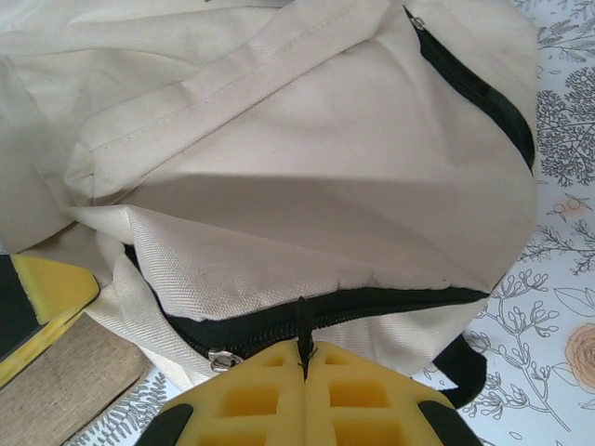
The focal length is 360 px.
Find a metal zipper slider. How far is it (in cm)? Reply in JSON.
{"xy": [224, 360], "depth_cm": 13.9}
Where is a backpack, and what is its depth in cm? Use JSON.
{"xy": [238, 158], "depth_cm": 20.7}
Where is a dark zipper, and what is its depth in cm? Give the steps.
Pixel: (490, 101)
Endpoints: (410, 20), (535, 151)
Span in pixels = √((535 − 410)² + (151 − 20)²) = 181 px
True span ≈ 11.4 cm
Distance = focal length × true span / span in pixels = 360 × 11.4 / 181 = 22.7 cm
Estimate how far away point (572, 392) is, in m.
0.210
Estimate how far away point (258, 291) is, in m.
0.145
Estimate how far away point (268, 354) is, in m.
0.082
